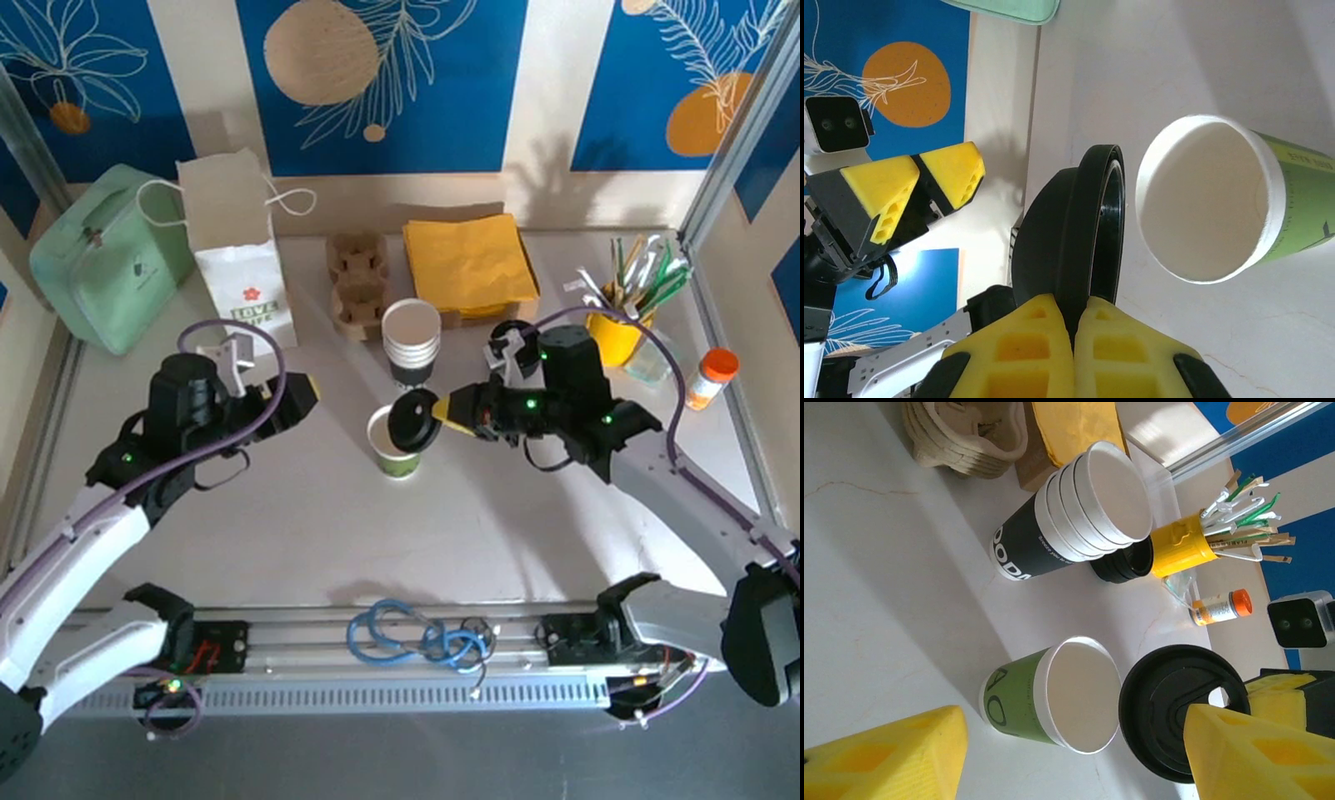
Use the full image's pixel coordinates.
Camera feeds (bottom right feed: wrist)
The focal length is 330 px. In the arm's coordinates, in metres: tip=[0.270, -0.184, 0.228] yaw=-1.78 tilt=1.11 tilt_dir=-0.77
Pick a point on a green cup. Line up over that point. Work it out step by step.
Green cup: at (1021, 702)
Going straight down, the gripper lands at: (858, 736)
Error right in the picture ≈ 0.082 m
Error up in the picture ≈ 0.023 m
Picture right, in the arm's axes = (cos(yaw), sin(yaw)) = (cos(-1.78), sin(-1.78)) = (-0.208, -0.978)
Picture up, in the arm's axes = (-sin(yaw), cos(yaw)) = (0.978, -0.208)
Move = error right × picture right + error up × picture up = 0.082 × (-0.208, -0.978) + 0.023 × (0.978, -0.208) = (0.005, -0.085) m
New position = tip + move = (0.270, -0.184) + (0.005, -0.085) = (0.275, -0.269) m
Distance to move = √(0.005² + (-0.085)²) = 0.085 m
Lined up before moving (within 0.02 m)? 0.085 ≥ 0.02, so no
